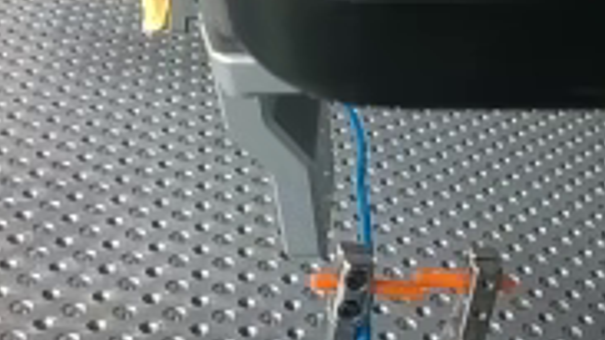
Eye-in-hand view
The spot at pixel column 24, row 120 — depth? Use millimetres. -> Estimated at 569 mm.
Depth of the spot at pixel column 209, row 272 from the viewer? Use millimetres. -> 462 mm.
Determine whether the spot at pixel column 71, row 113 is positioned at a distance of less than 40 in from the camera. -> Yes.
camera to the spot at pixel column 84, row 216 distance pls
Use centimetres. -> Depth: 49.1 cm.
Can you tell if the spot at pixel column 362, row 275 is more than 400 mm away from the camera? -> No.
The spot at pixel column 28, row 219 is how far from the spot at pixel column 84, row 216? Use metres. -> My estimate is 0.024 m.
